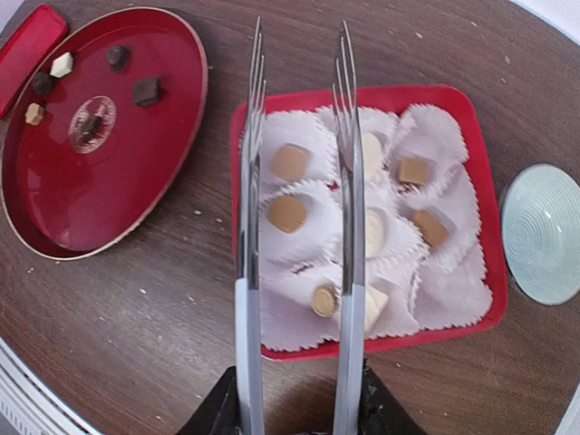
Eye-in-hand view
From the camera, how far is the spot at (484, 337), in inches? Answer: about 9.0 inches
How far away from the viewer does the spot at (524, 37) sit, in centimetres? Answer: about 27.1 centimetres
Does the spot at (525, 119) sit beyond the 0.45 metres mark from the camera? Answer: nope
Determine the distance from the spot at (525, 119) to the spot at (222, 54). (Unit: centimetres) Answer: about 33.0 centimetres
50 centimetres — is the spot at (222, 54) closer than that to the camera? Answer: yep
